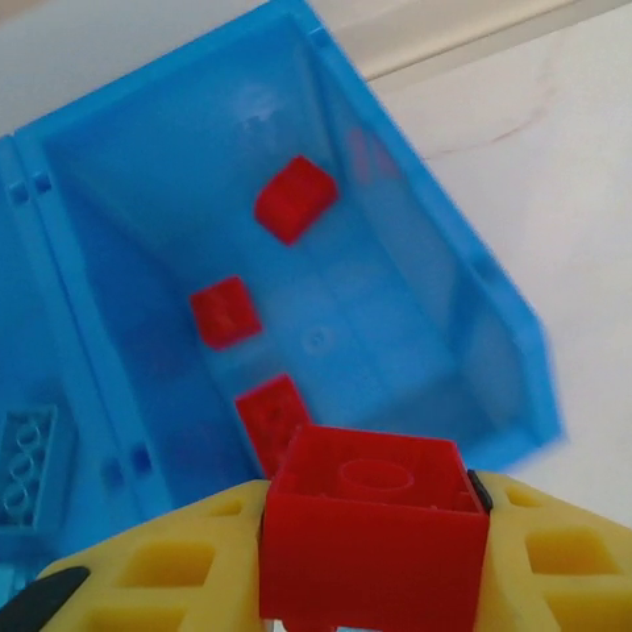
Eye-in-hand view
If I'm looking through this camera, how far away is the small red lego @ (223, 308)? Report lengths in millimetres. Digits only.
301
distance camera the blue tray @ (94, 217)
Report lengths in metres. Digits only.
0.250
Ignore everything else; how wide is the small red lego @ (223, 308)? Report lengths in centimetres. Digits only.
3.3
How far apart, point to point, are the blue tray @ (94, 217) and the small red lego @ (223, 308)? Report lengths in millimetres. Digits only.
83
